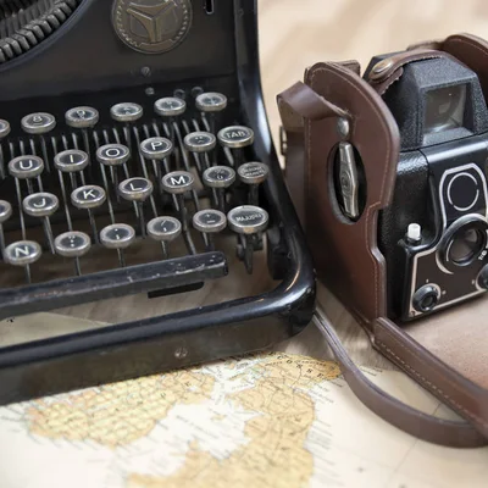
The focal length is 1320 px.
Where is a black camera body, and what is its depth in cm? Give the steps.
Location: (445, 189)
Endpoints: (443, 306), (448, 57)
Size in the image = sqrt((448 - 443)^2 + (306 - 57)^2) = 249 px
Actual size: about 10.5 cm
Distance from the camera = focal length * actual size / size in the image = 1320 * 10.5 / 249 = 55.7 cm
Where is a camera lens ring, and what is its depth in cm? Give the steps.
Location: (465, 242)
Endpoints: (444, 265), (483, 218)
Size in the image = sqrt((483 - 444)^2 + (265 - 218)^2) = 61 px
Actual size: about 2.6 cm
Distance from the camera = focal length * actual size / size in the image = 1320 * 2.6 / 61 = 56.3 cm
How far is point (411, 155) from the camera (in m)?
0.542
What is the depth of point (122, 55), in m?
0.594
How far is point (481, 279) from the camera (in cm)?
58.0
